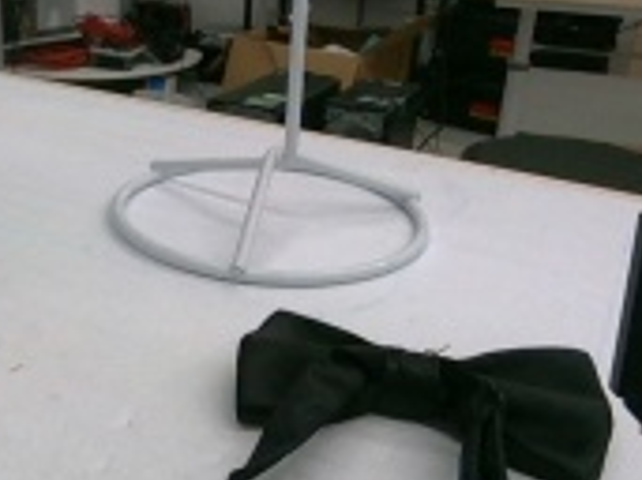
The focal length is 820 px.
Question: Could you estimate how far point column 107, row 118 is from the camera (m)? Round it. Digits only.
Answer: 0.49

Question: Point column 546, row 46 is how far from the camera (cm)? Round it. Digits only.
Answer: 255

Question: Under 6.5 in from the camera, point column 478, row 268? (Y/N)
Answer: N

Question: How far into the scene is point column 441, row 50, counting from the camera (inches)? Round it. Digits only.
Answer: 115

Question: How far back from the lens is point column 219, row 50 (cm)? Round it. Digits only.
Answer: 336

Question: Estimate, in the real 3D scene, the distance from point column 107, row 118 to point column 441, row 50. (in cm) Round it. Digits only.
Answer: 256

